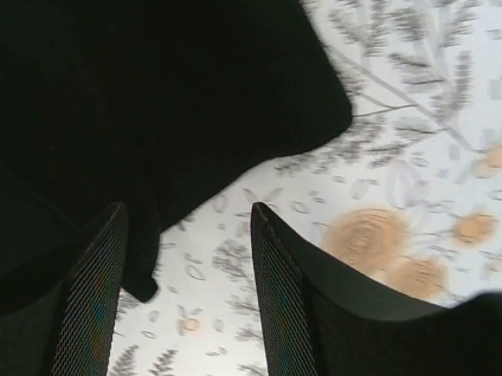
- Where is the black cloth at (53,41) left-right relative to the gripper fingers, and how far (centimetres)? Write numbers in words.
- Five centimetres to the left.
- Forward gap along the approach axis between gripper tips and the black cloth at (53,41) (centimetres)? Write numbers in words.
- Five centimetres.
